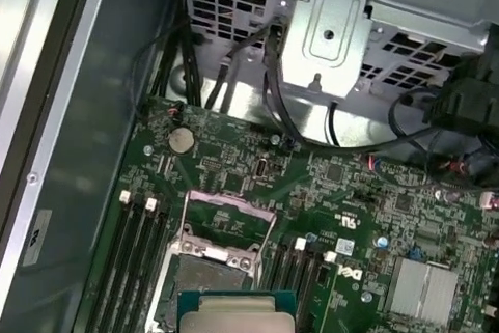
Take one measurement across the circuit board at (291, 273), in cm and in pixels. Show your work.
Real size ≈ 30.1 cm
Edges: (102, 234), (483, 313)
Size in pixels = √((483 - 102)² + (313 - 234)²) = 389 px
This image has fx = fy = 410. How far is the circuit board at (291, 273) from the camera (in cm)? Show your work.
Depth = focal length × real size / size in pixels = 410 × 30.1 / 389 = 31.7 cm
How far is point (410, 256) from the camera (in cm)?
31.6
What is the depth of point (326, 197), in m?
0.32
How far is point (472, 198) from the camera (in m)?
0.32
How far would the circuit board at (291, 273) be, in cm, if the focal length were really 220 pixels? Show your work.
Depth = focal length × real size / size in pixels = 220 × 30.1 / 389 = 17.0 cm
